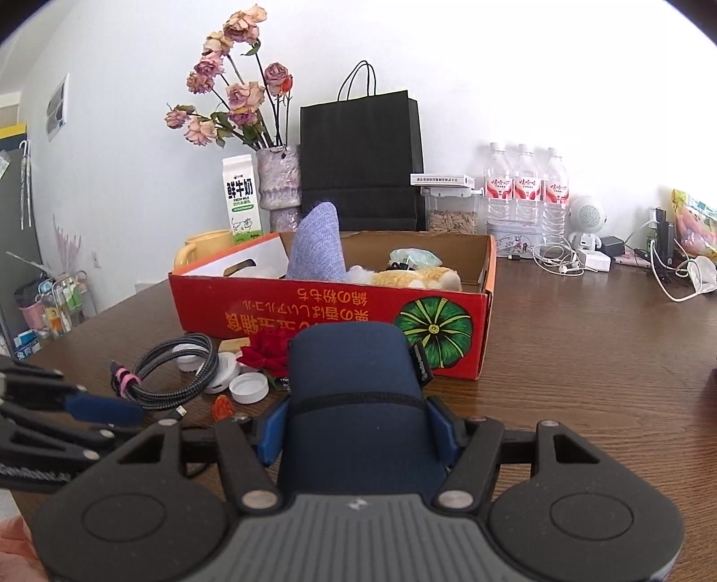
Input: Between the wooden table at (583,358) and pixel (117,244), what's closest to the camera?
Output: It's the wooden table at (583,358).
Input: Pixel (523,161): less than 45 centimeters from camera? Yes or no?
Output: no
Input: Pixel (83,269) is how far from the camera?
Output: Looks like 138.1 centimeters.
